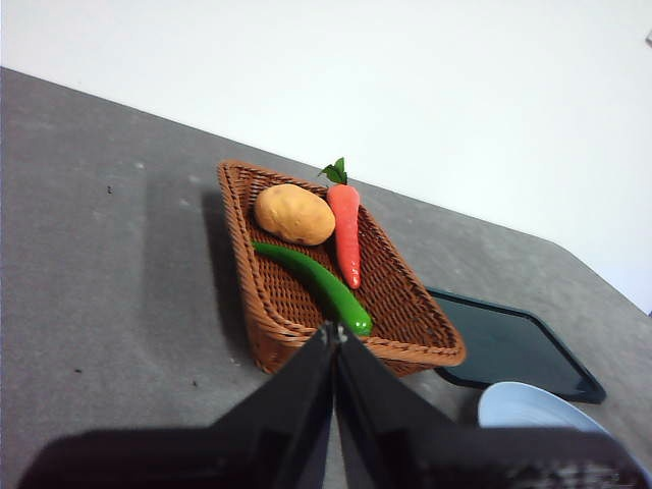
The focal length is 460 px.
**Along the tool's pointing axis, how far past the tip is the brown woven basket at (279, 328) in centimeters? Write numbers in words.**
Fifteen centimetres.

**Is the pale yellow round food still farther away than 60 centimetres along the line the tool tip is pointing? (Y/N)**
N.

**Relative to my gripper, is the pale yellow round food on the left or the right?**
Left.

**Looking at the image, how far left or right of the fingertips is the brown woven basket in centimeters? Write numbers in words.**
Left four centimetres.

